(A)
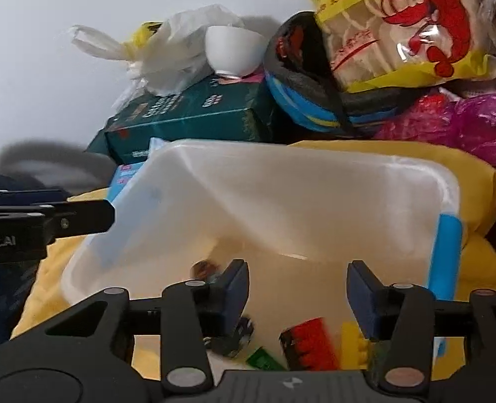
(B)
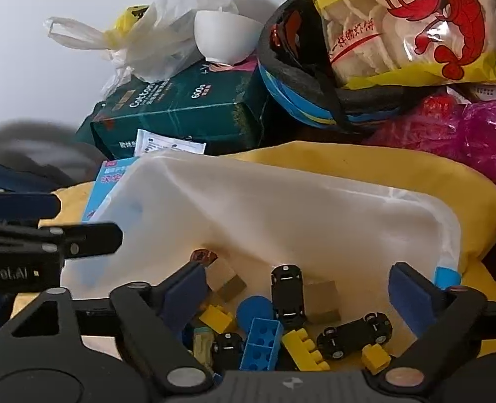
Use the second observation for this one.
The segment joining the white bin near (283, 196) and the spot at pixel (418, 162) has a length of 138 millimeters.
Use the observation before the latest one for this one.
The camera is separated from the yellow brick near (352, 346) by 277 millimeters.
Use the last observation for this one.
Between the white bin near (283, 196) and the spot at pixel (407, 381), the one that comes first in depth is the spot at pixel (407, 381).
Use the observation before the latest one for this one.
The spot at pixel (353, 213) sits 298 millimeters from the camera.
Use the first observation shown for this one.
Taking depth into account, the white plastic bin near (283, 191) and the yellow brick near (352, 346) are 144 millimeters apart.
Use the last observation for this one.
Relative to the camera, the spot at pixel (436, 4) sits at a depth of 284 millimeters.
